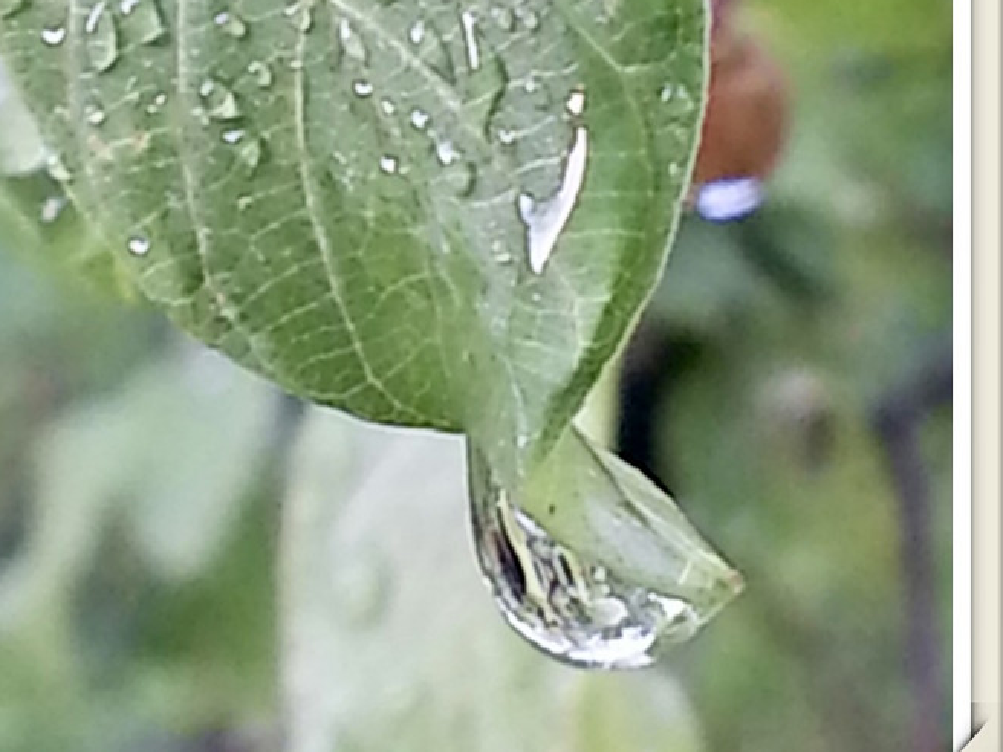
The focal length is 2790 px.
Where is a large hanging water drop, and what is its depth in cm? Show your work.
Position in the image: (594, 558)
Opposite edges: (471, 485), (702, 624)
Span in the image = sqrt((702 - 471)**2 + (624 - 485)**2) = 270 px
Physical span ~ 1.1 cm
Distance from the camera = focal length * physical span / span in the image = 2790 * 1.1 / 270 = 11.4 cm
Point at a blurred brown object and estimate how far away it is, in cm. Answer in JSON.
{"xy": [742, 110], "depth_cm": 12.4}
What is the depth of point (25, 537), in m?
0.124
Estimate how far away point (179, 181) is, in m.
0.108
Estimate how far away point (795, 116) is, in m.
0.127
